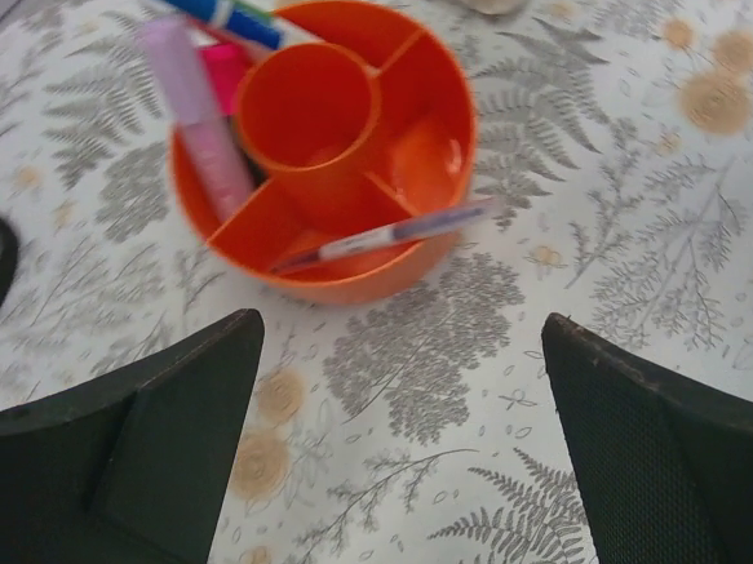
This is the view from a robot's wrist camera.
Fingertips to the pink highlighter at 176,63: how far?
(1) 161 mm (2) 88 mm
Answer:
1
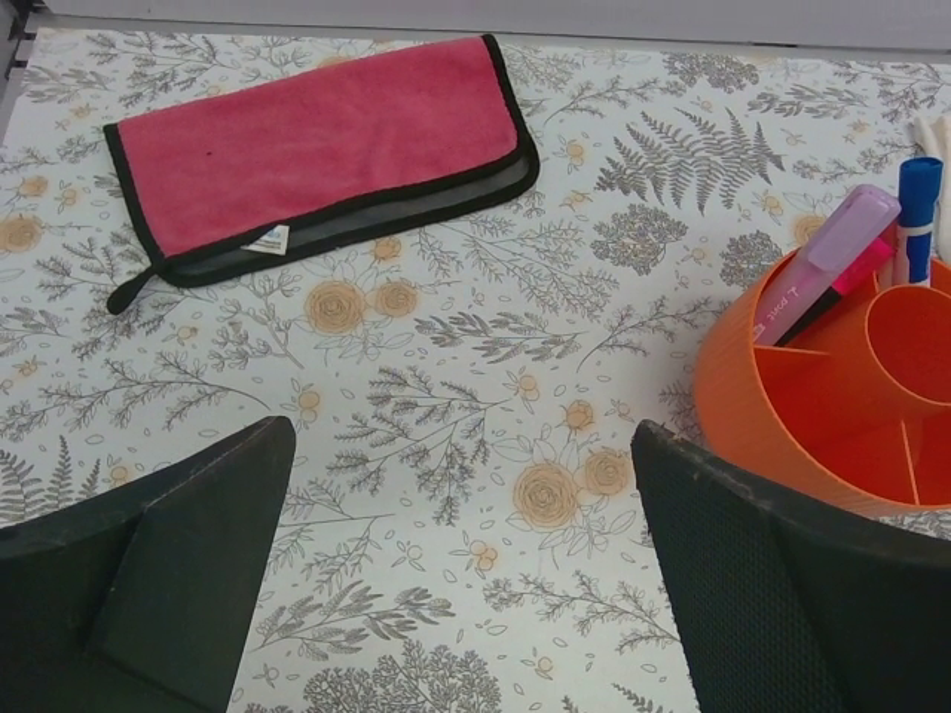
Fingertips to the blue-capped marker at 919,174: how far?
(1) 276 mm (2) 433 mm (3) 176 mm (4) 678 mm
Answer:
1
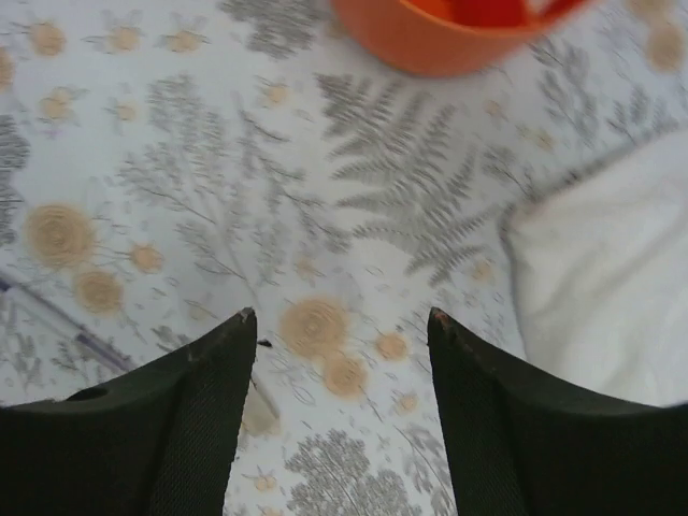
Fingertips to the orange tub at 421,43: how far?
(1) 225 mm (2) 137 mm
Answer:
2
